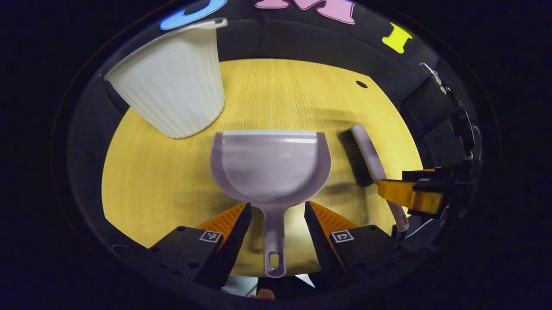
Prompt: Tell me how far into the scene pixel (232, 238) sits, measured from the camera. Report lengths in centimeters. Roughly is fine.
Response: 8cm.

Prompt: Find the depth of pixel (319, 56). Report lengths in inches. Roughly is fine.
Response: 13in.

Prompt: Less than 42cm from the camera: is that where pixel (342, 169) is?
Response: Yes.

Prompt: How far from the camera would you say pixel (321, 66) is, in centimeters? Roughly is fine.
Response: 35cm.

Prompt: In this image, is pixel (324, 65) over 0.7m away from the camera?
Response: No.

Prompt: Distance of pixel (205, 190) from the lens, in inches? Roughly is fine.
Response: 8in.

